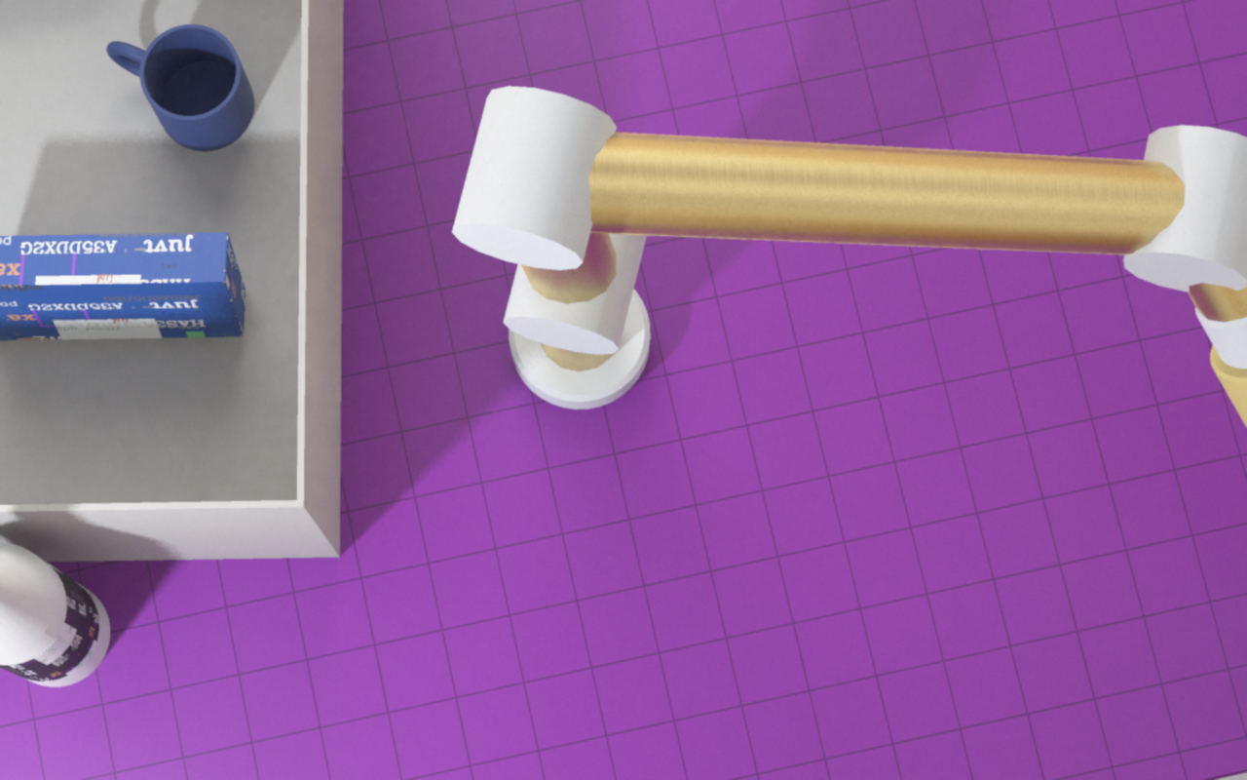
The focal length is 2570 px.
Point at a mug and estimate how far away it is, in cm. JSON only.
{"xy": [192, 85], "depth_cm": 193.1}
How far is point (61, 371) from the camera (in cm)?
188.9
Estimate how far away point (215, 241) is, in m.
1.814
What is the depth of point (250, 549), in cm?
182.1
